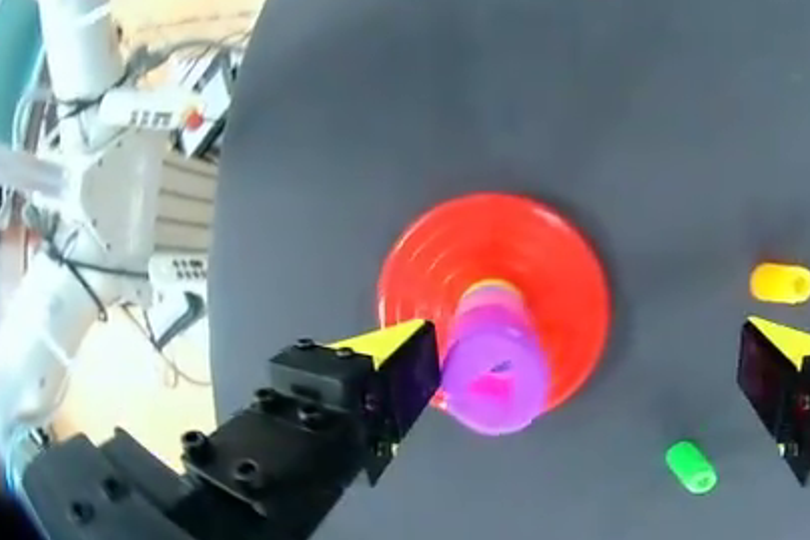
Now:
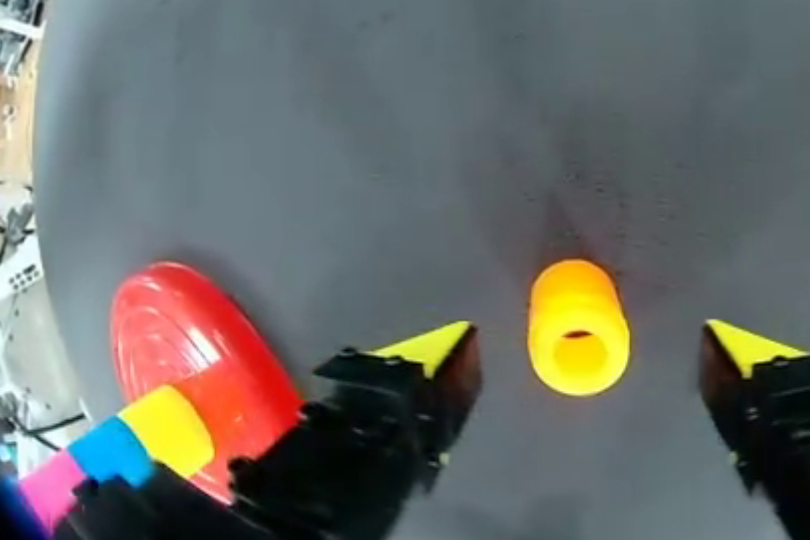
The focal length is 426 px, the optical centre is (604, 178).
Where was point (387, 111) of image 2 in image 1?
[723, 180]
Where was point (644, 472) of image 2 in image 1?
hidden
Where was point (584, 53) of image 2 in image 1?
[801, 187]
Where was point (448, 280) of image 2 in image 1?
[728, 262]
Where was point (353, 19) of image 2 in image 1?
[714, 128]
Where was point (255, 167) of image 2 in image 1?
[639, 175]
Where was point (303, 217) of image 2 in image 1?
[664, 212]
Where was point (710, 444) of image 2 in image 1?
hidden
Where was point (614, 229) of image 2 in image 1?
[794, 260]
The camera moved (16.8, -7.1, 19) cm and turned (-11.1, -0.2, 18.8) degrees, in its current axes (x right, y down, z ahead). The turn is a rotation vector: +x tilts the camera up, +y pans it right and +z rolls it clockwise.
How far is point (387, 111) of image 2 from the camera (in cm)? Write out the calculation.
In image 1: (723, 180)
Lens distortion: too large to triangulate
Depth by eye ≈ 14.7 cm
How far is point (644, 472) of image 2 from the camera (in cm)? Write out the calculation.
In image 1: hidden, so can't triangulate
Depth by eye ≈ 15.6 cm
